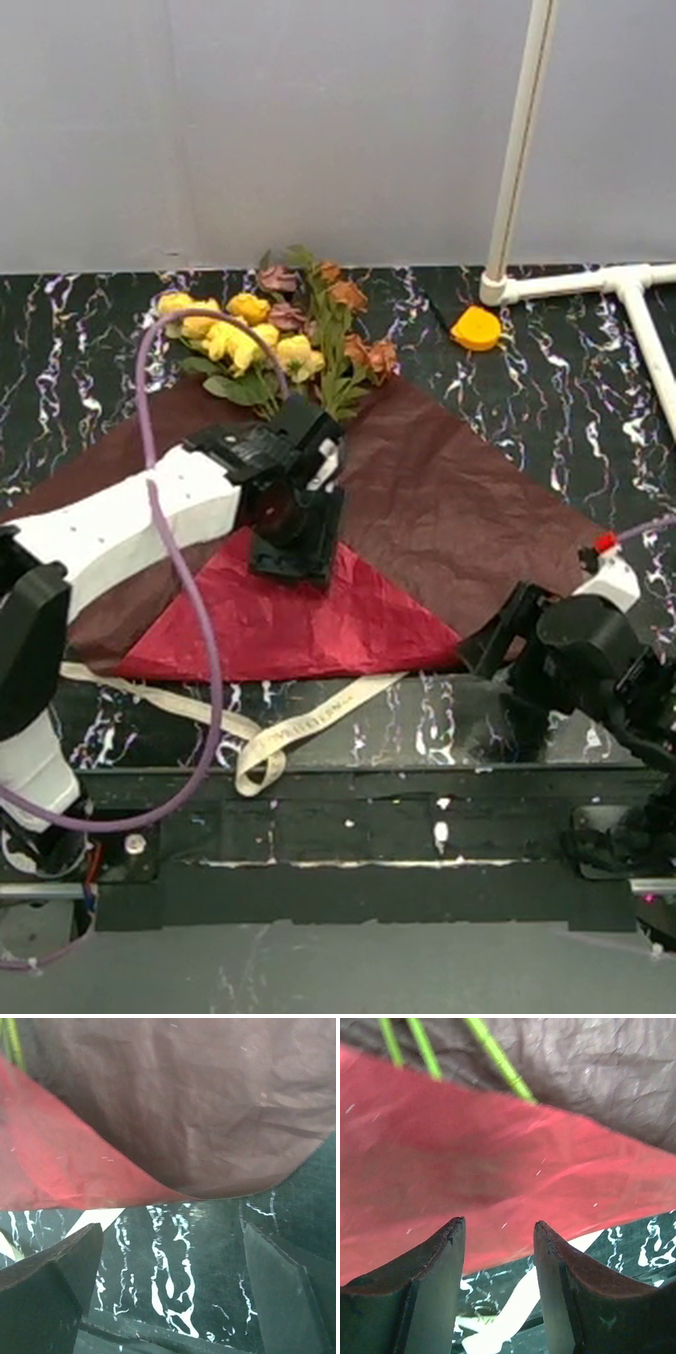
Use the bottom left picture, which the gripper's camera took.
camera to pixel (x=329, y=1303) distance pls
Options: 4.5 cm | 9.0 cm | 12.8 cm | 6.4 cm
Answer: 6.4 cm
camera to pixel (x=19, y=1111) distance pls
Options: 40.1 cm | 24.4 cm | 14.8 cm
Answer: 24.4 cm
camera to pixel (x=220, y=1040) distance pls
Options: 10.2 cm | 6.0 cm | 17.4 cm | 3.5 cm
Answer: 17.4 cm
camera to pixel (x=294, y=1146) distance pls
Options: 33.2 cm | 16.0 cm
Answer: 16.0 cm
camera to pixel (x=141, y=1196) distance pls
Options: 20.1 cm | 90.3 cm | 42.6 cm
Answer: 20.1 cm
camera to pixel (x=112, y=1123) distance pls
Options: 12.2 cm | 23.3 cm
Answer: 23.3 cm
